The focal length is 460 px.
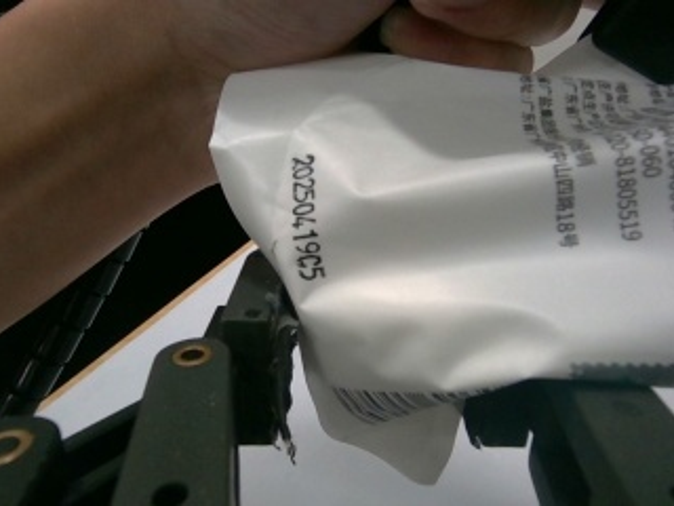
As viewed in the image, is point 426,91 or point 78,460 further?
point 426,91

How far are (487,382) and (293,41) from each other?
0.289ft

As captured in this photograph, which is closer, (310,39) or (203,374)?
(203,374)

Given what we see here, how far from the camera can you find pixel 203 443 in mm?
55

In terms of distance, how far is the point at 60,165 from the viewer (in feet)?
0.406

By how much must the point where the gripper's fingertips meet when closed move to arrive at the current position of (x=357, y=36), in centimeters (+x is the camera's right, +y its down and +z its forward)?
(0.0, -6.3, 0.3)

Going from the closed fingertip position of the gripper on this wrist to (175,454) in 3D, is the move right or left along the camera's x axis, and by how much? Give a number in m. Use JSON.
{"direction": "left", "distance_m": 0.025}

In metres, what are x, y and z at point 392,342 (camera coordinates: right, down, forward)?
(0.009, 0.014, 0.074)

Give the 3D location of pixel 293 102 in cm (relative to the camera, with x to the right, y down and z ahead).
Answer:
(-0.8, -2.9, 8.7)

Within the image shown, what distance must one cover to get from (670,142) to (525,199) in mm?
35

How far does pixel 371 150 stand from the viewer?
0.077 metres

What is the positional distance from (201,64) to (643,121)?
0.100 m

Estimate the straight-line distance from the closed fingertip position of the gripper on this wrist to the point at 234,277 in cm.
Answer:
34.1

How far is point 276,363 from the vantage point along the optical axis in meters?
0.078

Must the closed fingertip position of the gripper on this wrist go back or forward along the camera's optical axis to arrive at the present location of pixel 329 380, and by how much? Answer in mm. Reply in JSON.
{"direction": "back", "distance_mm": 30}

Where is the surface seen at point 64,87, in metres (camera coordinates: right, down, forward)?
(-0.071, -0.043, 0.116)

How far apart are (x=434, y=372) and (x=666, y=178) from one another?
2.14 inches

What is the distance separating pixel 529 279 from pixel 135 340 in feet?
1.263

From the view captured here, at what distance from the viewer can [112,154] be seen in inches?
5.02

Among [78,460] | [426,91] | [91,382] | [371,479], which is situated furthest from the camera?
[91,382]

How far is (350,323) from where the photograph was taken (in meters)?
0.075

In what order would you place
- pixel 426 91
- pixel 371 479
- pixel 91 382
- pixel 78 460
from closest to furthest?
pixel 78 460 → pixel 426 91 → pixel 371 479 → pixel 91 382

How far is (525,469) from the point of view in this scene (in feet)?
0.645

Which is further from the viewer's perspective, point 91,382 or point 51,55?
point 91,382

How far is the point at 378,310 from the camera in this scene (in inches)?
2.90

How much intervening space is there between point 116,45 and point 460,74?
0.279 ft

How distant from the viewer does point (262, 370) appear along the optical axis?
0.077 meters
